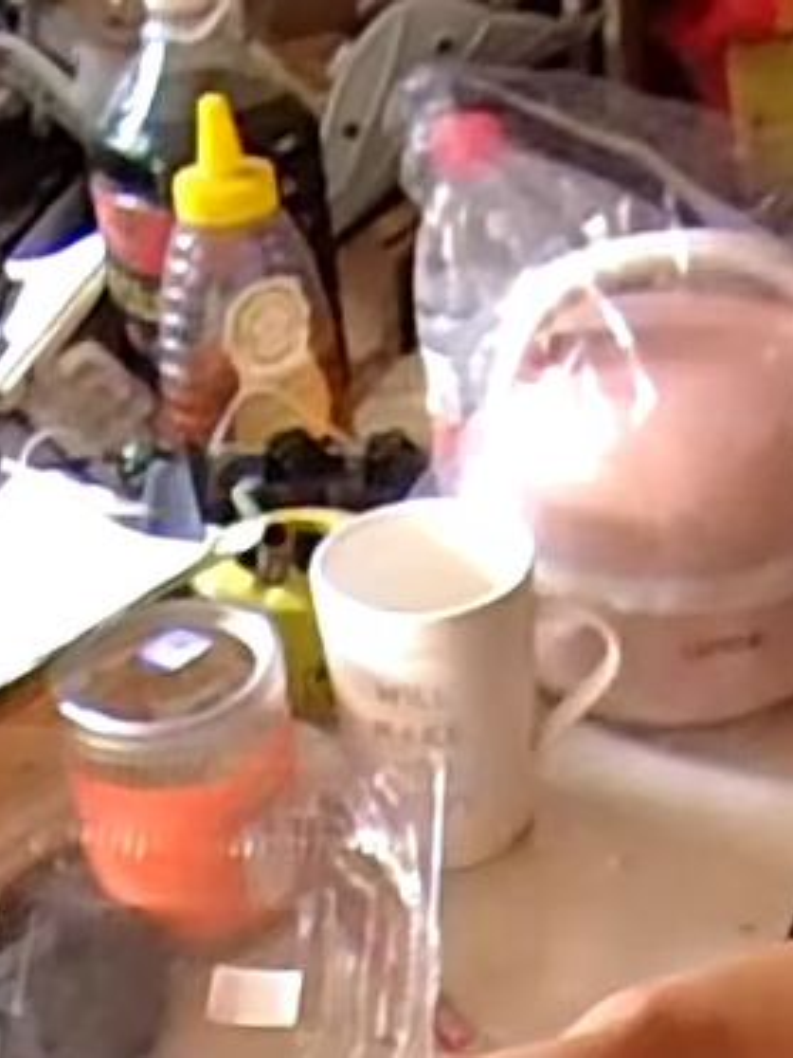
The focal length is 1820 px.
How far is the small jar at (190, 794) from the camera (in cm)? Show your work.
Endpoints: (183, 599), (183, 941)
Physical size: about 12.7 cm
Size in pixels = 941 - 599 = 342 px
Depth = focal length * physical size / size in pixels = 1820 * 12.7 / 342 = 67.6 cm
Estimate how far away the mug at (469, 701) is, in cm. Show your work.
Endpoints: (318, 546), (530, 825)
Physical size: about 13.6 cm
Size in pixels = sqrt((530 - 318)^2 + (825 - 546)^2) = 350 px
Depth = focal length * physical size / size in pixels = 1820 * 13.6 / 350 = 70.7 cm
